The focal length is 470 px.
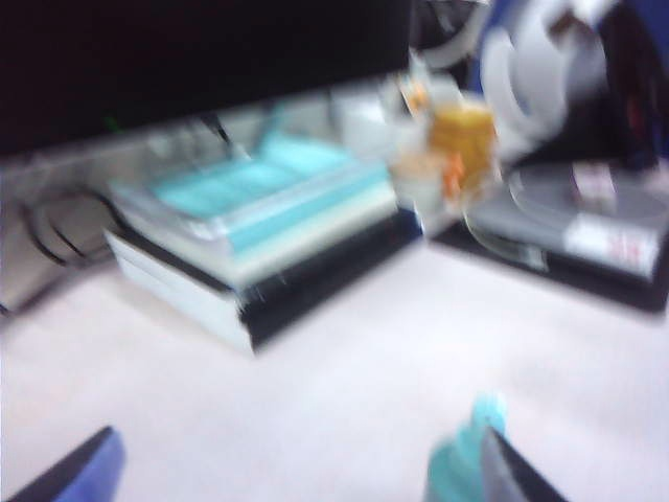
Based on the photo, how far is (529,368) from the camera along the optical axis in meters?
0.40

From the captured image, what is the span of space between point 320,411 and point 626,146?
0.933 ft

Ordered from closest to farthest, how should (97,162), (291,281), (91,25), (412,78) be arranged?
(91,25)
(291,281)
(97,162)
(412,78)

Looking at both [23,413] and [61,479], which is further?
[23,413]

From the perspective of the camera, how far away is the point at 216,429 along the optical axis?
13.49 inches

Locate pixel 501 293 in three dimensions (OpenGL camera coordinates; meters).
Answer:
(0.166, -0.043, -0.501)

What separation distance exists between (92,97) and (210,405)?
0.786ft

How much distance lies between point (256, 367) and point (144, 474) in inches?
4.53

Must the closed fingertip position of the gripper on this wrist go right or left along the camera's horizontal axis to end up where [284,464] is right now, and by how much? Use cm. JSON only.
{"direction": "left", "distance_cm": 3.0}

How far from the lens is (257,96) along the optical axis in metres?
0.46

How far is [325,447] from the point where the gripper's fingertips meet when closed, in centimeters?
25.3

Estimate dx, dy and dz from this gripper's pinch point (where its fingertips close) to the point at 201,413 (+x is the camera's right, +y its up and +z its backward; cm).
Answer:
(-9.7, -8.3, -26.1)

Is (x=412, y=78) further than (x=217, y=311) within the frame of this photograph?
Yes

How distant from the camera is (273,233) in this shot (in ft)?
1.44

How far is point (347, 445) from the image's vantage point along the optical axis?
1.085 ft

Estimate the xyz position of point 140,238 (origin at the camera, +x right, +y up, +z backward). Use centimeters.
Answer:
(-21.2, 1.4, -49.7)

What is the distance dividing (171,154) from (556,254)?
18.22 inches

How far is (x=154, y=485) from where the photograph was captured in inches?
11.93

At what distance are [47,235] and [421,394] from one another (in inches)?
16.02

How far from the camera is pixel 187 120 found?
40.4 cm

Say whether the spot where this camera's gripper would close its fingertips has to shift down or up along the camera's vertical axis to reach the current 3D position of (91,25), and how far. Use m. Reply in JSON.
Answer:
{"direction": "up", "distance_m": 0.190}

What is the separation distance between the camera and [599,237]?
1.856ft

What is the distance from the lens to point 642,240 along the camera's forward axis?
56.4 centimetres

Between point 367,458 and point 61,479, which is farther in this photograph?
point 367,458

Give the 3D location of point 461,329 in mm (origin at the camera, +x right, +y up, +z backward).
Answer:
(111, -73, -446)

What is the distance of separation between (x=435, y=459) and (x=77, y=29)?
34.6 cm

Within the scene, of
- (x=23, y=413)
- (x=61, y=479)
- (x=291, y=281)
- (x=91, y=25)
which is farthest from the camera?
(x=291, y=281)
